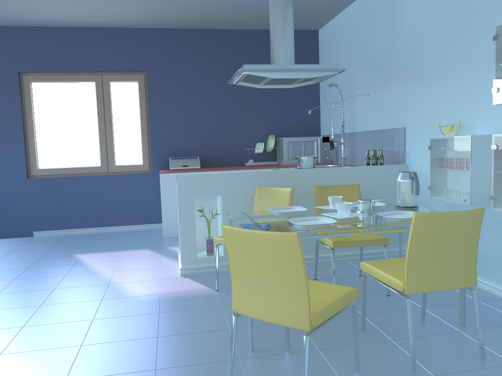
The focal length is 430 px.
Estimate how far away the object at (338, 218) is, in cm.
239.2
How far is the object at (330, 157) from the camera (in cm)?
531.6
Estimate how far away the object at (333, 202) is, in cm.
267.1
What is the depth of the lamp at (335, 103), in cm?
436.3
